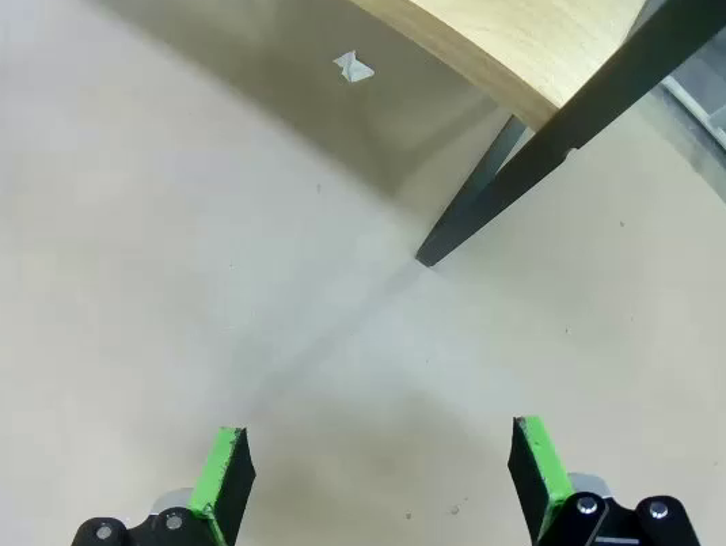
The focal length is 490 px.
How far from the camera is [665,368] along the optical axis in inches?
11.00

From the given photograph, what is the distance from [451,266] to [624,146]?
6.54 inches

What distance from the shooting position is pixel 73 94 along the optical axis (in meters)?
0.261

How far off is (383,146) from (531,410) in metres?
0.176

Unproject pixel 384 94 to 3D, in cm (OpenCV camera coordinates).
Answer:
(1.3, -11.0, 28.7)

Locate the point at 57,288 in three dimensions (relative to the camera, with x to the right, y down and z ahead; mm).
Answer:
(-173, 7, 239)

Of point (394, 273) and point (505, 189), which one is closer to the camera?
point (505, 189)

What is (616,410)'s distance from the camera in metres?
0.269

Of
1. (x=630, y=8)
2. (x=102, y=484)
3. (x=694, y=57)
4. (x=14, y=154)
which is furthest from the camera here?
(x=694, y=57)

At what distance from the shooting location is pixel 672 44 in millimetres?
73

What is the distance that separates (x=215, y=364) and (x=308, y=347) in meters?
0.051

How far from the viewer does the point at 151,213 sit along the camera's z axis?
25.4cm

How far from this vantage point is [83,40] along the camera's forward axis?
0.268 m

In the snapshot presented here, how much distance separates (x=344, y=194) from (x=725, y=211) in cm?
30.3

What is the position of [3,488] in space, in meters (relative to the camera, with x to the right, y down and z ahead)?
(-0.213, 0.125, 0.212)

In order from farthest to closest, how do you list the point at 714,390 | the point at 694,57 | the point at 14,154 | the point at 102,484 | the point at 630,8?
the point at 694,57
the point at 714,390
the point at 14,154
the point at 102,484
the point at 630,8

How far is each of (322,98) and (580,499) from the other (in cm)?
25.5

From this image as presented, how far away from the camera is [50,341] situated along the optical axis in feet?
0.766

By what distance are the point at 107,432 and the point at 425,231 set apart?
0.209 meters

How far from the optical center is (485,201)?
0.575ft

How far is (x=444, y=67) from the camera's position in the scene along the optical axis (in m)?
0.297

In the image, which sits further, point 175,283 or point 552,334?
point 552,334

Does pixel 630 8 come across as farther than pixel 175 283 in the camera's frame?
No
